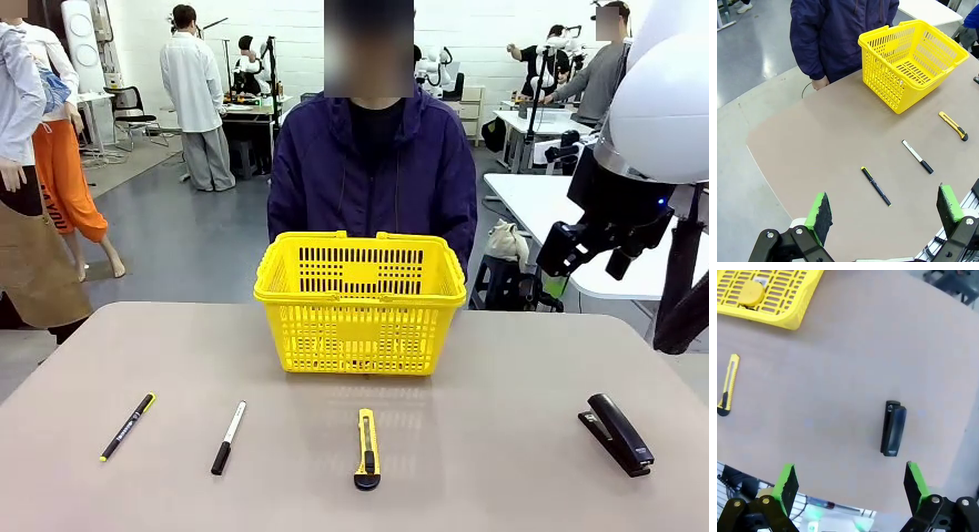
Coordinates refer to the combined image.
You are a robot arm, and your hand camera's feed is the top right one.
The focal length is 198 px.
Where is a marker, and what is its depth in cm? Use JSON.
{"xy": [917, 156], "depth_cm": 59.9}
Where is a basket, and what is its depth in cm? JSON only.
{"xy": [914, 54], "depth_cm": 79.5}
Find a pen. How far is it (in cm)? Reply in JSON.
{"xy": [876, 186], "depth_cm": 52.8}
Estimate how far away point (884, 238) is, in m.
0.468
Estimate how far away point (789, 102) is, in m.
1.660
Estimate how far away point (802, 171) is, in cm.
51.7
